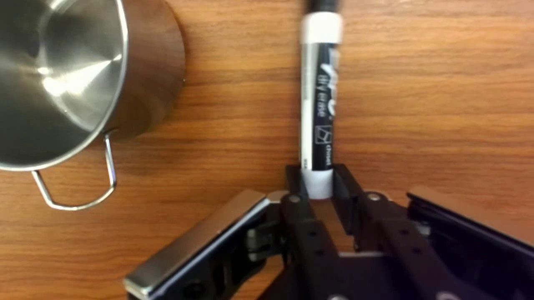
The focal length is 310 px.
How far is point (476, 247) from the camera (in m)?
0.104
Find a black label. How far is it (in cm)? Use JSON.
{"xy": [324, 95], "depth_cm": 15.2}
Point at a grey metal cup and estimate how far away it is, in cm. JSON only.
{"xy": [146, 70], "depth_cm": 12.4}
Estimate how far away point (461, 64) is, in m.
0.160
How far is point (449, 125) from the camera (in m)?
0.166
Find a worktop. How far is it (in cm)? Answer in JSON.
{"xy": [233, 108], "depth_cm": 17.5}
